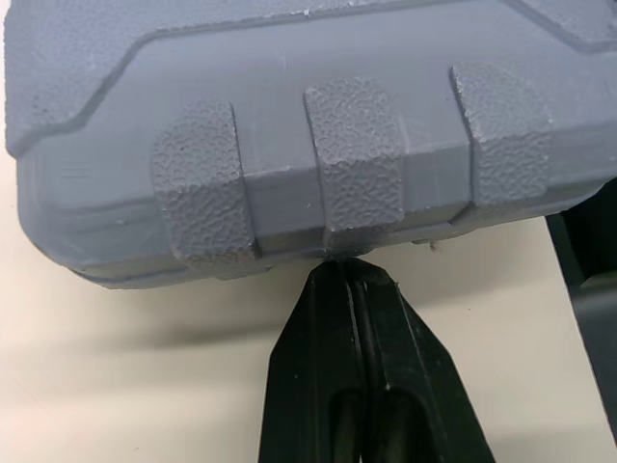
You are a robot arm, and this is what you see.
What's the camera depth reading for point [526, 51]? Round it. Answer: Approximately 6 centimetres.
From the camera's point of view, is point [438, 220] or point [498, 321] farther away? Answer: Point [498, 321].
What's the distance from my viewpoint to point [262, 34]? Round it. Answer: Approximately 6 centimetres.
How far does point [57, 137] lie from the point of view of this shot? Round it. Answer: Approximately 6 centimetres.
